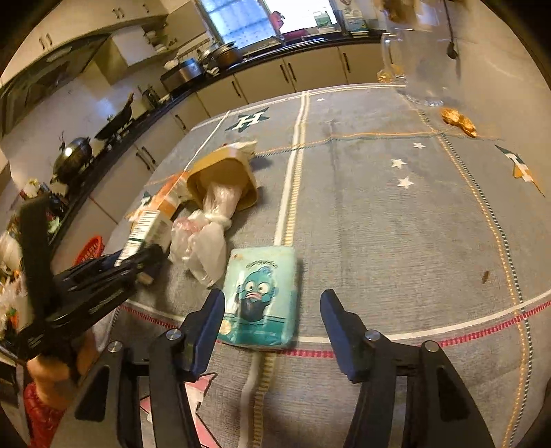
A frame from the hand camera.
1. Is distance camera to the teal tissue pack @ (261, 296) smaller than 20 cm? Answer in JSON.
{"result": true}
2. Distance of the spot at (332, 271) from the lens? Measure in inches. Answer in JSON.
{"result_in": 6.0}
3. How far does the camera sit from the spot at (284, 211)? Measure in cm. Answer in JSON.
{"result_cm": 20.4}
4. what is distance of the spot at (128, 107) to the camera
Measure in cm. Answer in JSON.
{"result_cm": 86.5}
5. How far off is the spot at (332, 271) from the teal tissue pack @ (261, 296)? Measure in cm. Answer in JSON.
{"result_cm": 5.6}
